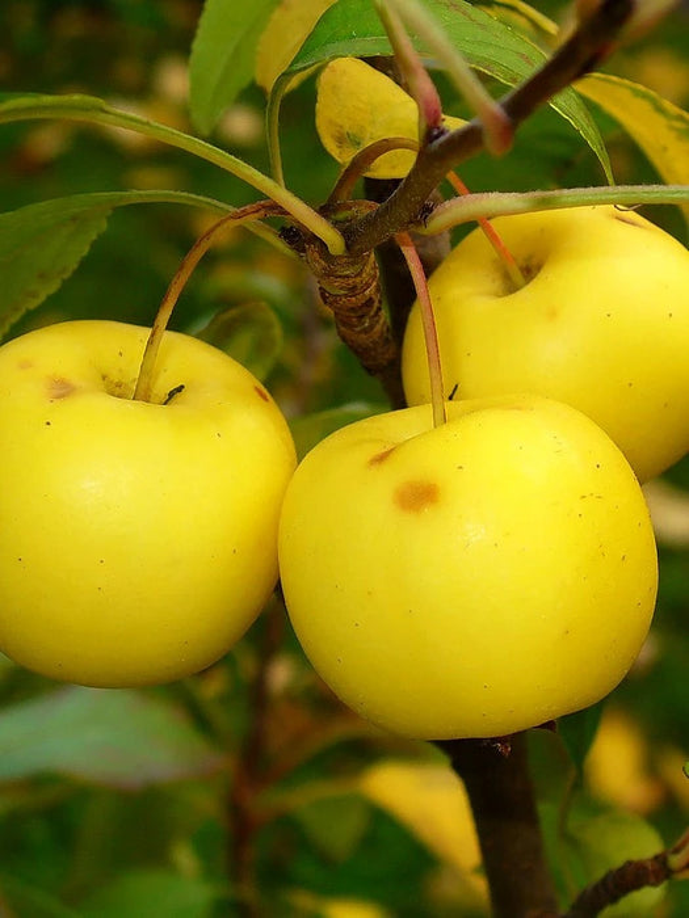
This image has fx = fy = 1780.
Prompt: Set the gripper width for the ripe apple @ 467,567: how wide is it? Roughly is fine.
Response: Approx. 5 cm

Prompt: Tell me the distance between the camera and the ripe apple @ 467,567. Roughly is fine.
Response: Approx. 21 cm

Prompt: How far is the apple stem @ 180,285 from where the picture was taken? Roughly is fine.
Response: Approx. 24 cm

Prompt: Does the width of the yellow-green leaf @ 366,116 exceed 3.9 cm? Write 1 for yes and 0 for no.
Response: 0

